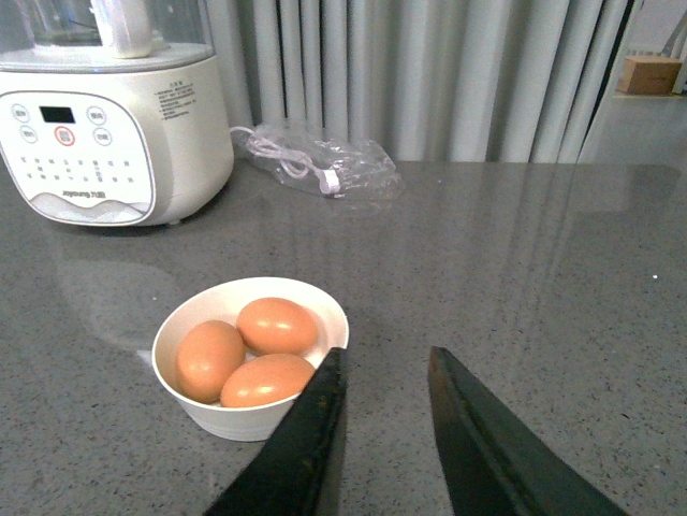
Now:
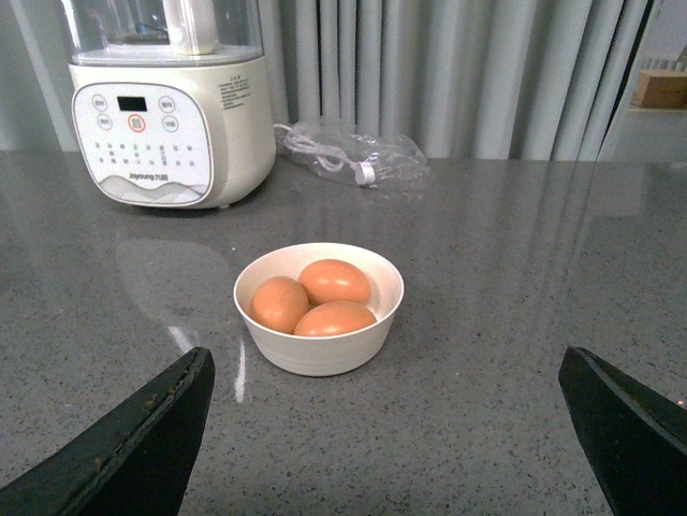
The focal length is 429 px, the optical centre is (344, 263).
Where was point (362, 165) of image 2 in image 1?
[326, 173]
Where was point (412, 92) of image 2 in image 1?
[383, 91]
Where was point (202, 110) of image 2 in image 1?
[137, 121]
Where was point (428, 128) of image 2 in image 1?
[401, 129]
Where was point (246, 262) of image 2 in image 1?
[186, 294]
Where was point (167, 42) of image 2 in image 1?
[100, 43]
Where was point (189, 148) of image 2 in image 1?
[126, 163]
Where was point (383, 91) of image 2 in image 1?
[352, 90]
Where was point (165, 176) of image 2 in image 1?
[102, 194]
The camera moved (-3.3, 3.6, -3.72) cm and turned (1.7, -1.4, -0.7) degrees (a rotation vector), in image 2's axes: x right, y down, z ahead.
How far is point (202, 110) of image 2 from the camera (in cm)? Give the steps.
Match in image 1: (137, 121)
Lens distortion: small
Corrected for the turn = (137, 121) rotated by (-1.7, 1.4, 0.7) degrees = (153, 134)
Shift in x = 153 - 202 = -49 px
Pixels from centre = 153 - 344 = -191 px
Depth = (focal length * move right - pixels from centre * move ahead) / shift = (429 * (-3.3) - (-191) * (-3.72)) / (-49) = (-1415.7 - 710.52) / (-49) = -2126.22 / (-49) = 43.4 cm
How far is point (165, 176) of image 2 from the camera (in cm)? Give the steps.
Match in image 1: (102, 194)
Lens distortion: small
Corrected for the turn = (102, 194) rotated by (-1.7, 1.4, 0.7) degrees = (117, 205)
Shift in x = 117 - 165 = -48 px
Pixels from centre = 117 - 344 = -227 px
Depth = (focal length * move right - pixels from centre * move ahead) / shift = (429 * (-3.3) - (-227) * (-3.72)) / (-48) = (-1415.7 - 844.44) / (-48) = -2260.14 / (-48) = 47.1 cm
